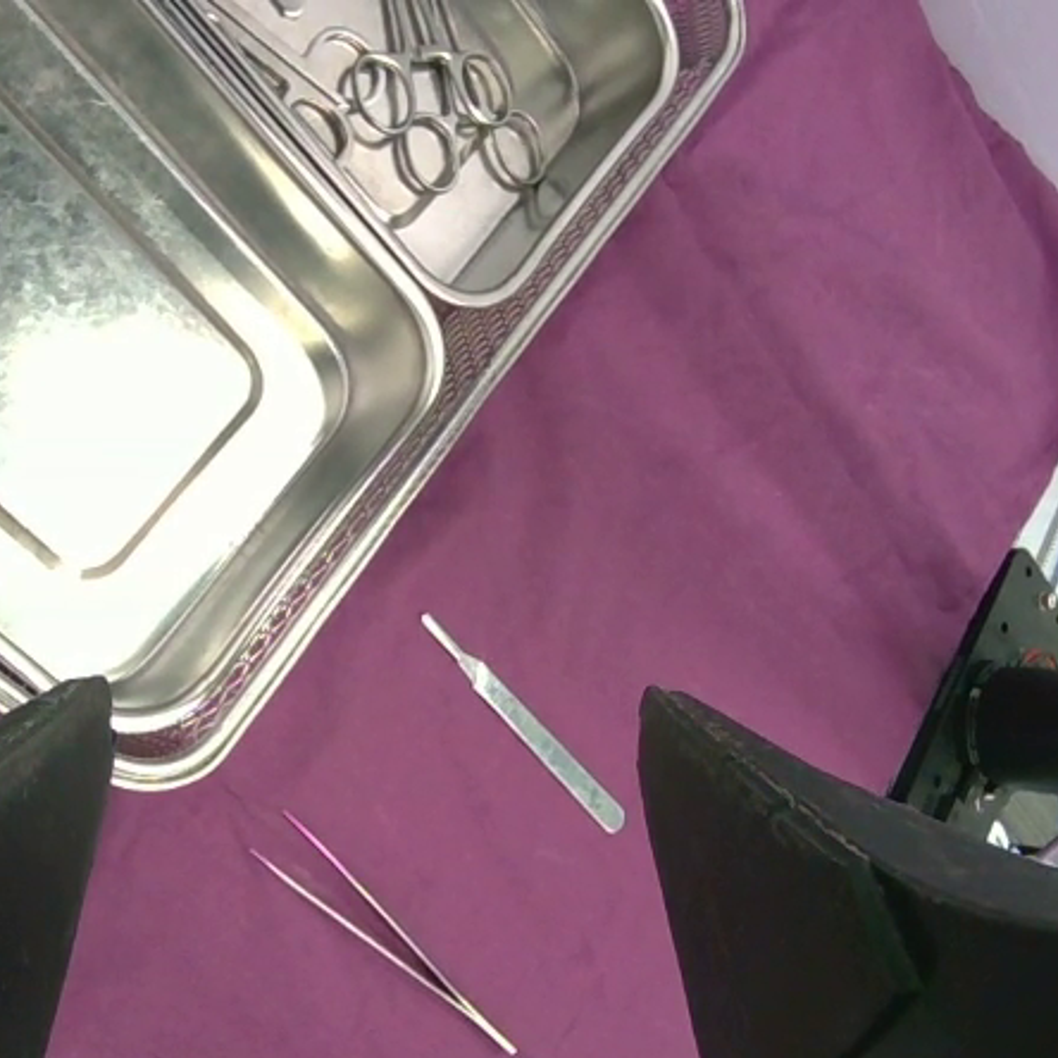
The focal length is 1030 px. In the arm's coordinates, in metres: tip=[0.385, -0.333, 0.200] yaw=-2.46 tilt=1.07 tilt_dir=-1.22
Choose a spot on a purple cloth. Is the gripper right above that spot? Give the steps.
Purple cloth: at (727, 499)
Spot straight below the gripper: (77, 697)
Offset right in the image ~ 0.277 m
Offset up in the image ~ 0.084 m
Image right, in the arm's axes = (cos(yaw), sin(yaw)) = (cos(-2.46), sin(-2.46)) = (-0.777, -0.630)
Image up, in the arm's axes = (-sin(yaw), cos(yaw)) = (0.630, -0.777)
Move = offset right * image right + offset up * image up = 0.277 * (-0.777, -0.630) + 0.084 * (0.630, -0.777) = (-0.162, -0.240) m
Goal = tip + move = (0.385, -0.333) + (-0.162, -0.240) = (0.223, -0.573) m
Length of the move = sqrt((-0.162)**2 + (-0.240)**2) = 0.290 m
Lined up (within 0.02 m)? 0.290 >= 0.02, so no
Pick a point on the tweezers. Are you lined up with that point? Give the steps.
Tweezers: at (427, 975)
Spot straight below the gripper: (77, 697)
Offset right in the image ~ 0.124 m
Offset up in the image ~ -0.097 m
Image right, in the arm's axes = (cos(yaw), sin(yaw)) = (cos(-2.46), sin(-2.46)) = (-0.777, -0.630)
Image up, in the arm's axes = (-sin(yaw), cos(yaw)) = (0.630, -0.777)
Move = offset right * image right + offset up * image up = 0.124 * (-0.777, -0.630) + (-0.097) * (0.630, -0.777) = (-0.157, -0.003) m
Goal = tip + move = (0.385, -0.333) + (-0.157, -0.003) = (0.228, -0.336) m
Length of the move = sqrt((-0.157)**2 + (-0.003)**2) = 0.157 m
Lined up (within 0.02 m)? 0.157 >= 0.02, so no
